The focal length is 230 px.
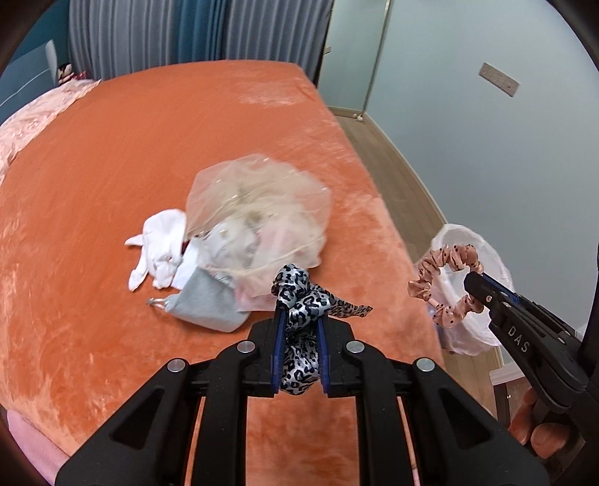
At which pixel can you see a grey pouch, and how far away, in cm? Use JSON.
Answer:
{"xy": [206, 307], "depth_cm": 21.7}

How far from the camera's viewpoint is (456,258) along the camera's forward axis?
168mm

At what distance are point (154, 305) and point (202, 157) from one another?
1.013 feet

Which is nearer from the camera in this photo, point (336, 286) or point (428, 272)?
point (428, 272)

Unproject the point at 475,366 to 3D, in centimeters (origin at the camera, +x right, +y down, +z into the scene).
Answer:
(80.7, 56.8, 71.3)

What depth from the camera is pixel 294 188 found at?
0.965ft

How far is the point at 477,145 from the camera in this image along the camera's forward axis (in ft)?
2.73

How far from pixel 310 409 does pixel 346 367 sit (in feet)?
0.62

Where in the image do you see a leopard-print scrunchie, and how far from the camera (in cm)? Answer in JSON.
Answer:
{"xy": [301, 295], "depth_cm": 11.0}

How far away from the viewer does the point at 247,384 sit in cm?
6.2

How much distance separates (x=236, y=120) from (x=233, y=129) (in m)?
0.06

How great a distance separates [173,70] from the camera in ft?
2.86

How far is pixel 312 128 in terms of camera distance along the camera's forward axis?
1.817 feet

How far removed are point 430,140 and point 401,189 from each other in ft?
1.27

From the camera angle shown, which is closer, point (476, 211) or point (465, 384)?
point (465, 384)

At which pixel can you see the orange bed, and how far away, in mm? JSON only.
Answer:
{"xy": [112, 157], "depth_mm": 383}

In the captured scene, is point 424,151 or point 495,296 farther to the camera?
point 424,151

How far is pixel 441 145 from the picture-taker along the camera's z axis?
108.5 centimetres

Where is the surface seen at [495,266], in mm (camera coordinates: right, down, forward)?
(432, 51, 373)

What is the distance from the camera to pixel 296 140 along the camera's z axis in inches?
19.67

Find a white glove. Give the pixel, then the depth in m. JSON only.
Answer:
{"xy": [159, 243], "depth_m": 0.259}
